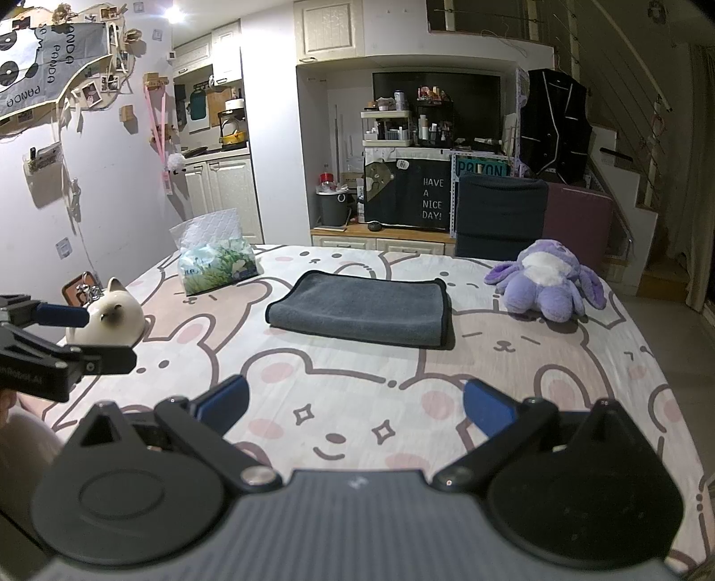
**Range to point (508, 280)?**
59.9 cm.

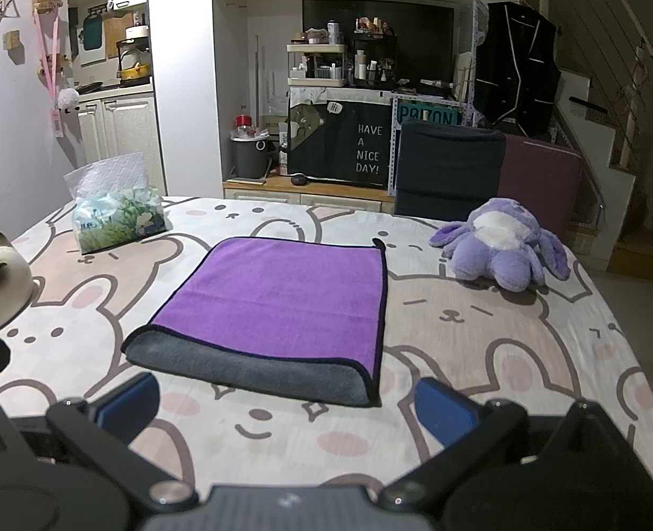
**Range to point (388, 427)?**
37.0 cm.

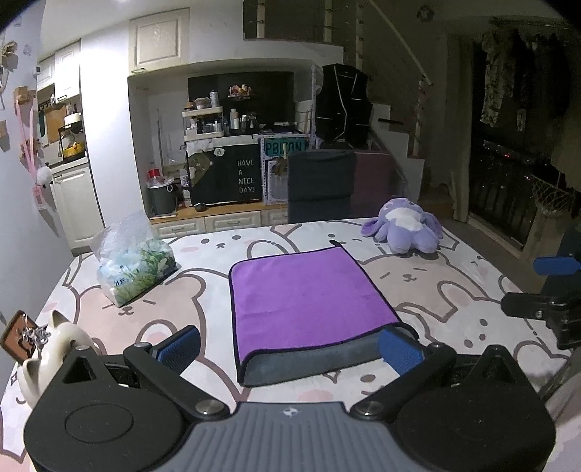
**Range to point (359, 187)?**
207.7 cm.

